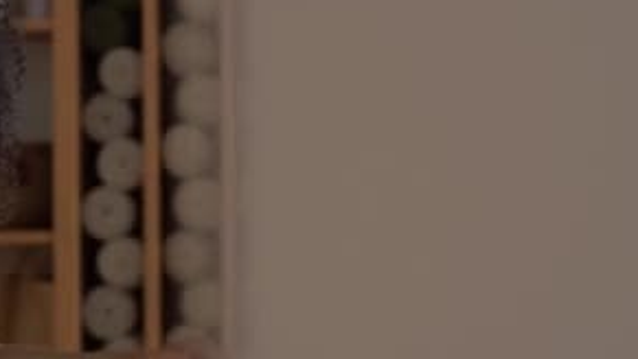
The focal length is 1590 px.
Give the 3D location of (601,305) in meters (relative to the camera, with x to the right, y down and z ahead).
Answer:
(0.04, 0.02, 0.22)

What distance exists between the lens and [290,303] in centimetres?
21

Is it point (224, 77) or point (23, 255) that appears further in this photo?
point (23, 255)

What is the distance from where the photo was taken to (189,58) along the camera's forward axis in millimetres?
252

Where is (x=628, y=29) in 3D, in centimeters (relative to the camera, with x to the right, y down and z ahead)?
(4, -2, 22)

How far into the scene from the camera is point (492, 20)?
0.71 feet

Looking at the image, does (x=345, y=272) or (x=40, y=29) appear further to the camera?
(x=40, y=29)

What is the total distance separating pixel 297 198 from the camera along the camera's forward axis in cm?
21

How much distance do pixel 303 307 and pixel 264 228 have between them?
1 centimetres

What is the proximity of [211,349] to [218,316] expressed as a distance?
2 cm

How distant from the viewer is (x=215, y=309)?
8.6 inches

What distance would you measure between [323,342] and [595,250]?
1.5 inches

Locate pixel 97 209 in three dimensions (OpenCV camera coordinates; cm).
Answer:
(-40, 5, 288)

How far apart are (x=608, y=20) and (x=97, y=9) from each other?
8.90ft

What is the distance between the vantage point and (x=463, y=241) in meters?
0.22

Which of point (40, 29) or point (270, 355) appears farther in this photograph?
point (40, 29)

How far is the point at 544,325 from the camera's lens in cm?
22

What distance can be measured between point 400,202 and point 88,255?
110 inches

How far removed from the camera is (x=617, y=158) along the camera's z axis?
218 mm

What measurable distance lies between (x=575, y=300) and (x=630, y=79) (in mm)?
31

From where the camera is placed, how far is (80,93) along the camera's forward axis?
113 inches
